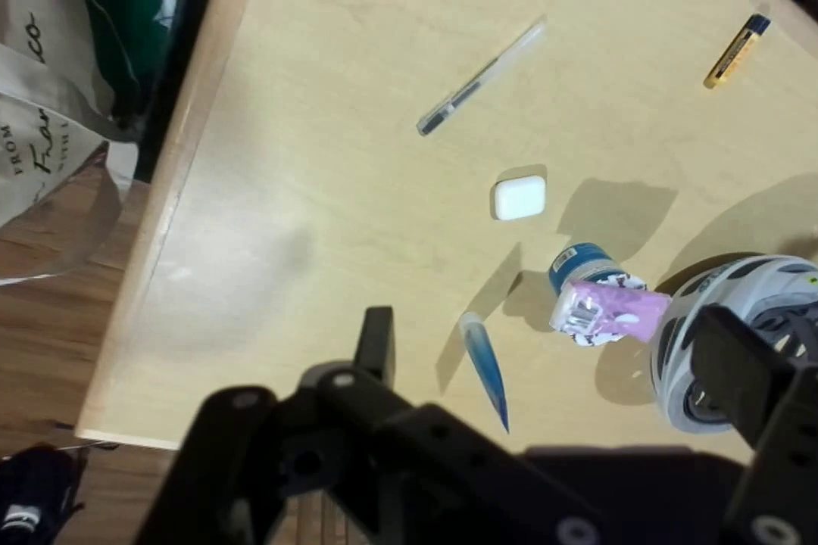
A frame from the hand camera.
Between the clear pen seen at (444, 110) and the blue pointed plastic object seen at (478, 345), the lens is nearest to the clear pen.
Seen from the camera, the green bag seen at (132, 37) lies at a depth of 56.3 centimetres.
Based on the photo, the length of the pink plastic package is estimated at 10.3 centimetres.
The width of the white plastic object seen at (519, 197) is 5.4 centimetres.
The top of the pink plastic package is 12.5 centimetres above the table.
